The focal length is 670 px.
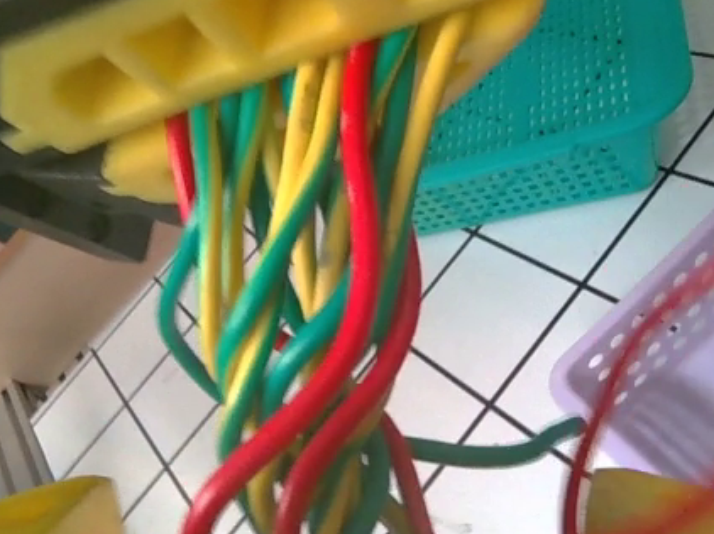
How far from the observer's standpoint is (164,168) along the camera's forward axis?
3.63 inches

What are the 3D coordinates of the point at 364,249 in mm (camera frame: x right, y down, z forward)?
(1, -2, 72)

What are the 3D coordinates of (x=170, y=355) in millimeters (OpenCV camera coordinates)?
(-177, 84, 628)

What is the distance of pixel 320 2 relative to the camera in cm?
7.1

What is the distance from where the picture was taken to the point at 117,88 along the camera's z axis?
78 millimetres

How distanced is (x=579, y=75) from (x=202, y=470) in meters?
0.438

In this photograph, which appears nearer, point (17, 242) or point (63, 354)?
point (17, 242)

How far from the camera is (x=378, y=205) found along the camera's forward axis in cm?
7.5

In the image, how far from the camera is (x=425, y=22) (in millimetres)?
76

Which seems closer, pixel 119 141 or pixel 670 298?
pixel 119 141

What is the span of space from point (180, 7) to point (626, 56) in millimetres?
530

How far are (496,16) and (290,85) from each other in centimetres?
2.5

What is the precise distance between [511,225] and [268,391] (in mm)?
440

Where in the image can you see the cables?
(320, 340)

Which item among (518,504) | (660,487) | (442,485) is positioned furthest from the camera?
(442,485)

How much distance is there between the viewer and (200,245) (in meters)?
0.083

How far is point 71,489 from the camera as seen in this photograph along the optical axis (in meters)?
0.083

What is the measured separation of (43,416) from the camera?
0.682m
